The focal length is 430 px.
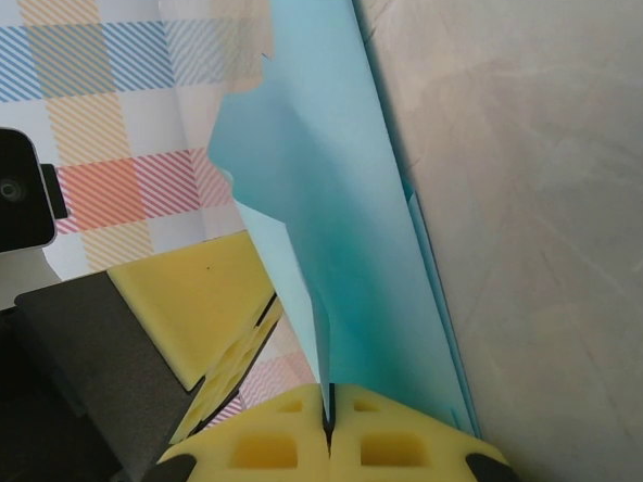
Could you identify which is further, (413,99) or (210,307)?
(210,307)

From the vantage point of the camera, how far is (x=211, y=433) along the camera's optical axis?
6.8cm

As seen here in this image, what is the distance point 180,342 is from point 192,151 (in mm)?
438

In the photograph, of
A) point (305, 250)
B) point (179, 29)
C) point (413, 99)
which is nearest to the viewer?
point (413, 99)

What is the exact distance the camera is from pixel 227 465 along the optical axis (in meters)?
0.063

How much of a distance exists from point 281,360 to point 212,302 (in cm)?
14.5

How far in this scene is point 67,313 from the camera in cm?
10.8

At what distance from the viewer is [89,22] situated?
1.784ft

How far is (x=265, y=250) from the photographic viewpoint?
0.333 ft

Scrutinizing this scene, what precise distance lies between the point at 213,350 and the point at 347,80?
0.226 feet

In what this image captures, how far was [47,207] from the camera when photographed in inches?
6.25

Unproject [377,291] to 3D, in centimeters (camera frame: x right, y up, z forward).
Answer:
(1.1, -1.0, 8.7)

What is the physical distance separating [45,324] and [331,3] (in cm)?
10.4

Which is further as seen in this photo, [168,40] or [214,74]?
[168,40]

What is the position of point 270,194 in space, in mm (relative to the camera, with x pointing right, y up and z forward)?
(-12, 11, 102)

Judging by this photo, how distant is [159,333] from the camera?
0.332 feet

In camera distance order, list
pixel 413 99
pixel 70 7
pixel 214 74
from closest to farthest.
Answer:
pixel 413 99 < pixel 214 74 < pixel 70 7

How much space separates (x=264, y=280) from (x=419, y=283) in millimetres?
48

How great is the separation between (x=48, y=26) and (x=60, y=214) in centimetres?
50.6

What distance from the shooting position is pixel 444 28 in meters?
0.060

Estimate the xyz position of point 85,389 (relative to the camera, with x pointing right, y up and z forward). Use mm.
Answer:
(-61, -38, 109)

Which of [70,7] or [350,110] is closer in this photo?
[350,110]

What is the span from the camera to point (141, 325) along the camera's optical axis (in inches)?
4.03
